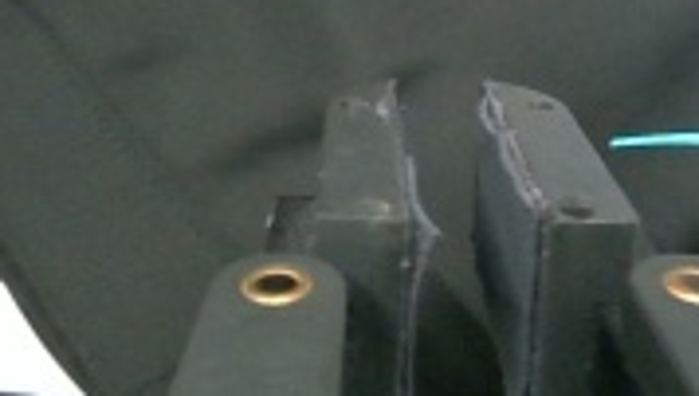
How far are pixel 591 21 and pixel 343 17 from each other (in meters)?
0.051

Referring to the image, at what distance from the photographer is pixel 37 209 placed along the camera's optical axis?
0.167m

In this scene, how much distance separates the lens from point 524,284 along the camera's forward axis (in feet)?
0.267

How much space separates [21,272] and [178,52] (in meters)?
0.056

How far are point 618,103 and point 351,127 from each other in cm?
7.6

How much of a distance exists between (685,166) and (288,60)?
82 millimetres

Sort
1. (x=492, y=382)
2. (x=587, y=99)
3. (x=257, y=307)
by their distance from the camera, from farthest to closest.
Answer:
1. (x=587, y=99)
2. (x=492, y=382)
3. (x=257, y=307)

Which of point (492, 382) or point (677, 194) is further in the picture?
point (677, 194)

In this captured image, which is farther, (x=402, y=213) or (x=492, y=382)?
(x=492, y=382)

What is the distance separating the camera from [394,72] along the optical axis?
171mm

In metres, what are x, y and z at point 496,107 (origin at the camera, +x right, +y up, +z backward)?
(0.018, 0.011, -0.103)

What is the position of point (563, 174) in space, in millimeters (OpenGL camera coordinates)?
(21, 2, -84)

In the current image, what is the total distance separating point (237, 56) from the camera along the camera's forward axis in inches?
7.15

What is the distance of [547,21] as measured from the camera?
17.0 centimetres

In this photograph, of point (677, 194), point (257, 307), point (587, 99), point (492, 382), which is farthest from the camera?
point (587, 99)

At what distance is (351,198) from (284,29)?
10.8cm

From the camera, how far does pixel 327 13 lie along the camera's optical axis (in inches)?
7.14

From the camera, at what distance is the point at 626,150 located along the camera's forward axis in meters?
0.146

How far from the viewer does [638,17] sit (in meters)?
0.166

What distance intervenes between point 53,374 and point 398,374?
0.102 metres

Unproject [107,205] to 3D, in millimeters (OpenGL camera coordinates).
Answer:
(-46, -1, -166)

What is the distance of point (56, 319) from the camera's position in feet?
0.511

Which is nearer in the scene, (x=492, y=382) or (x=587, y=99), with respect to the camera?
(x=492, y=382)
